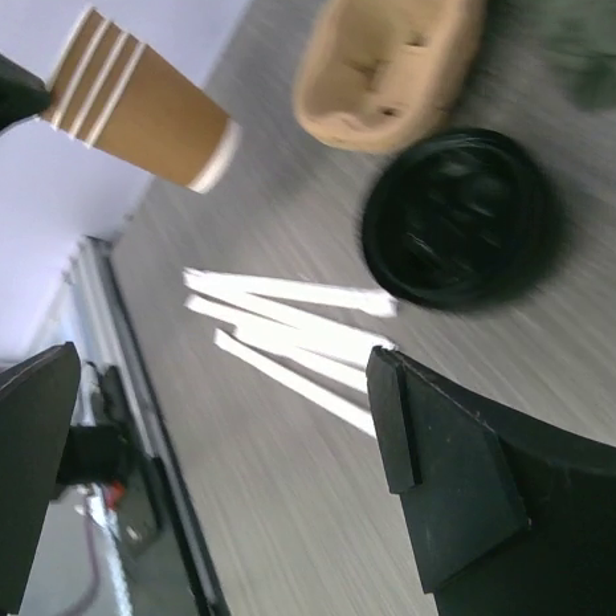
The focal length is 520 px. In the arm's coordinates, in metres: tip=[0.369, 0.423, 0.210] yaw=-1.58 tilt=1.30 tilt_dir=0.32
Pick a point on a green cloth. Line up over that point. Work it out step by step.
Green cloth: pixel (596, 23)
Spot straight below the gripper: (502, 399)
Offset right in the image ~ 0.079 m
Offset up in the image ~ 0.162 m
Image right, in the arm's axes = (cos(yaw), sin(yaw)) = (cos(-1.58), sin(-1.58)) = (-0.009, -1.000)
Image up, in the arm's axes = (-sin(yaw), cos(yaw)) = (1.000, -0.009)
Move = offset right * image right + offset up * image up = 0.079 * (-0.009, -1.000) + 0.162 * (1.000, -0.009) = (0.161, -0.080) m
Goal = tip + move = (0.369, 0.423) + (0.161, -0.080) = (0.530, 0.343) m
Distance to move = sqrt(0.161**2 + (-0.080)**2) = 0.180 m
Lined up already (within 0.02 m)? 0.180 >= 0.02, so no
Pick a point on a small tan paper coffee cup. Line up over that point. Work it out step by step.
Small tan paper coffee cup: pixel (122, 100)
Spot straight below the gripper: (502, 399)
Offset right in the image ~ -0.152 m
Offset up in the image ~ 0.193 m
Image right, in the arm's axes = (cos(yaw), sin(yaw)) = (cos(-1.58), sin(-1.58)) = (-0.009, -1.000)
Image up, in the arm's axes = (-sin(yaw), cos(yaw)) = (1.000, -0.009)
Move = offset right * image right + offset up * image up = -0.152 * (-0.009, -1.000) + 0.193 * (1.000, -0.009) = (0.194, 0.150) m
Goal = tip + move = (0.369, 0.423) + (0.194, 0.150) = (0.563, 0.573) m
Distance to move = sqrt(0.194**2 + 0.150**2) = 0.245 m
Lined up already (within 0.02 m)? 0.245 >= 0.02, so no
